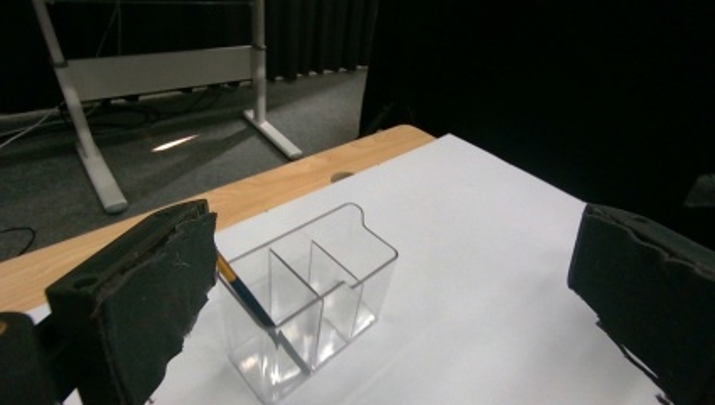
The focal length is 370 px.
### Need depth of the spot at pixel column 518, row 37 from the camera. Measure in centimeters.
Roughly 115.0 cm from the viewpoint.

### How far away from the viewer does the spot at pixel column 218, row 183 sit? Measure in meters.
I'd estimate 1.492 m.

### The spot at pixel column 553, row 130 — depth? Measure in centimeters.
About 114.9 cm from the camera.

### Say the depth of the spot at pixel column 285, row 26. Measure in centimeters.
Its depth is about 219.4 cm.

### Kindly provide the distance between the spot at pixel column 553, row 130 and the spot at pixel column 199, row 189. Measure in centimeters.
Looks like 128.9 cm.

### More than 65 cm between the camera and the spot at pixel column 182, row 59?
Yes.

